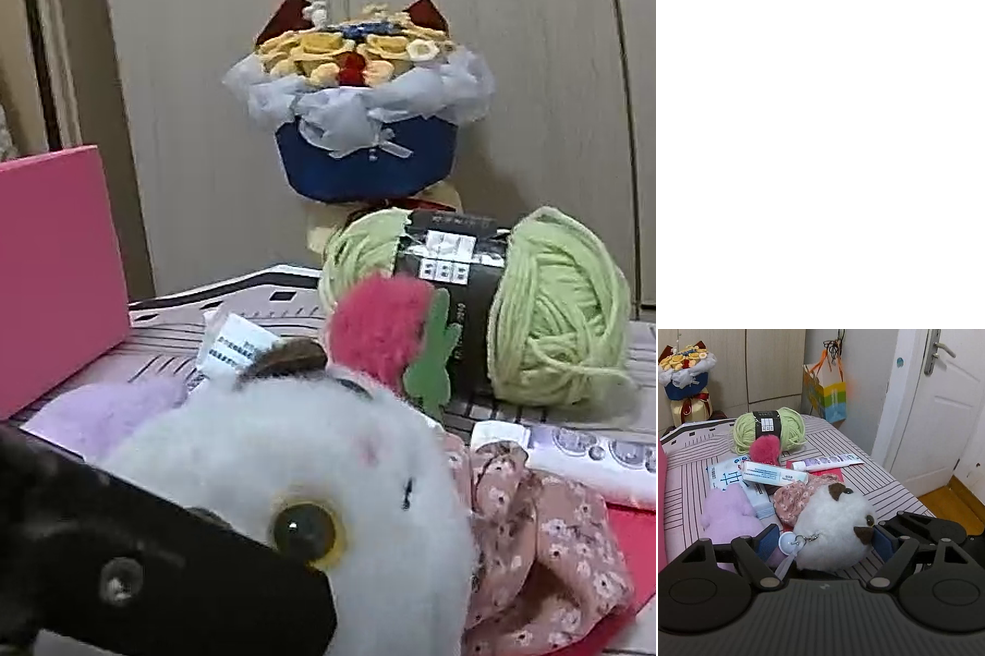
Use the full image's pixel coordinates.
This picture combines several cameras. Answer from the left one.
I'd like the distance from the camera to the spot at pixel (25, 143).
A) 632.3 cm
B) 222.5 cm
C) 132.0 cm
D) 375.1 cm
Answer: C) 132.0 cm
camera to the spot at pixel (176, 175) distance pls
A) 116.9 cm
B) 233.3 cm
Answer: A) 116.9 cm
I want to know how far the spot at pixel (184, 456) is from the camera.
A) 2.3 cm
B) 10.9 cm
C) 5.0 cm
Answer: B) 10.9 cm
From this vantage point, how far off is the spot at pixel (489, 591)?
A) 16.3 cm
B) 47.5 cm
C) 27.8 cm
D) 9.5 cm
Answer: A) 16.3 cm
